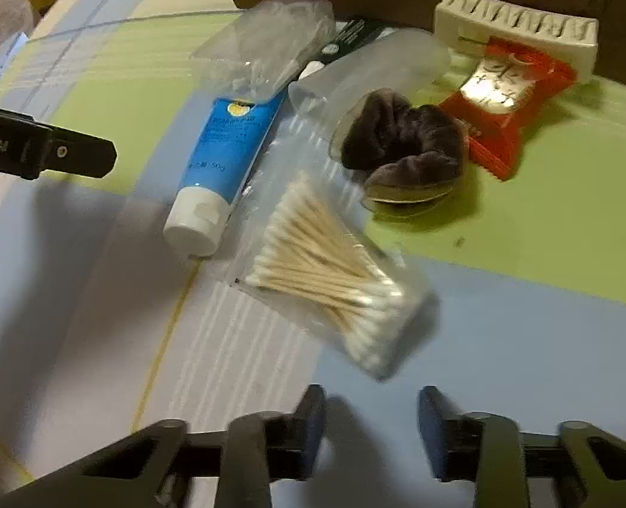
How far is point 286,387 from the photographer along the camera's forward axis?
0.593ft

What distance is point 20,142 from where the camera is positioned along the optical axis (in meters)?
0.139

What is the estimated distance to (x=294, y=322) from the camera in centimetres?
19.1

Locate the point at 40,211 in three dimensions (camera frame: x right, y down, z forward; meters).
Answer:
(-0.196, -0.034, 0.274)

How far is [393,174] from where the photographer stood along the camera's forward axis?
17.6cm

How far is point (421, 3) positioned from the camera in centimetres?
23.0

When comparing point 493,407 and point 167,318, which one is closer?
point 493,407

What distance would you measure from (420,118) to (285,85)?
0.093 m

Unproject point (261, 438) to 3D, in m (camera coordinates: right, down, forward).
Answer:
(-0.011, 0.038, 0.085)

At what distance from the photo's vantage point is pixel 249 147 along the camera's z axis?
222 mm

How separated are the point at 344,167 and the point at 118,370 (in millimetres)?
150

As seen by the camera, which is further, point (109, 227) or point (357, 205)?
point (109, 227)

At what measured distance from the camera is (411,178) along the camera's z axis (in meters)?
0.173

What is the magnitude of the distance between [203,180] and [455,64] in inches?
6.15

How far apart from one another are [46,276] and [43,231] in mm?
38

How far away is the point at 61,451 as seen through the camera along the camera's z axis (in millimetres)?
196

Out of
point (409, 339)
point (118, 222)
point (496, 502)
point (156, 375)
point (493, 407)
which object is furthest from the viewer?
point (118, 222)

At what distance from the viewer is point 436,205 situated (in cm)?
19.5

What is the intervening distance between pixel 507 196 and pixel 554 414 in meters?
0.101

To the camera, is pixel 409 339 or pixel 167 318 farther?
pixel 167 318

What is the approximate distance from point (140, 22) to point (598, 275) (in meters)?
0.407

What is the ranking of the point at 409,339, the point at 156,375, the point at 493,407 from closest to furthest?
the point at 493,407 < the point at 409,339 < the point at 156,375

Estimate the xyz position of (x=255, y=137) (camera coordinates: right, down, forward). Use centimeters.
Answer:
(-3.1, -6.1, 22.7)
